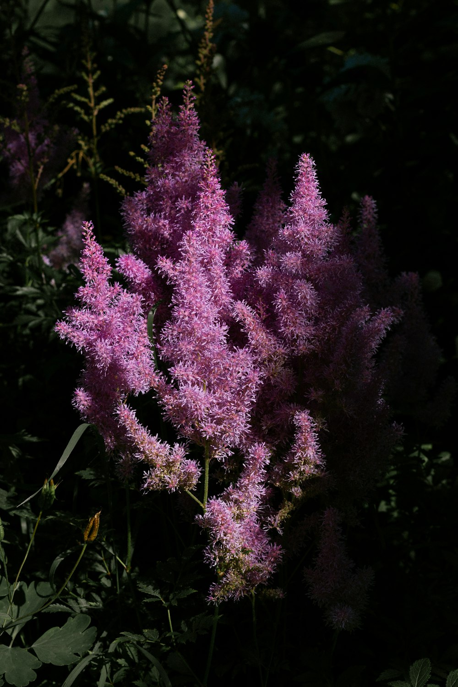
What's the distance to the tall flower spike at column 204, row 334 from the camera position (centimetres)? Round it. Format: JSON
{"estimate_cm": 81}
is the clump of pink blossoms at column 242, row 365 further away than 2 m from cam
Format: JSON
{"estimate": false}
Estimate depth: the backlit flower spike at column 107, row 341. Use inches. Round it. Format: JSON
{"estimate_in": 33}
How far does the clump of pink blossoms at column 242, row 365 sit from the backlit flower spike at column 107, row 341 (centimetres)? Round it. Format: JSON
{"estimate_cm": 11}
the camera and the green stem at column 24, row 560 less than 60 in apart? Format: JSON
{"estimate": true}
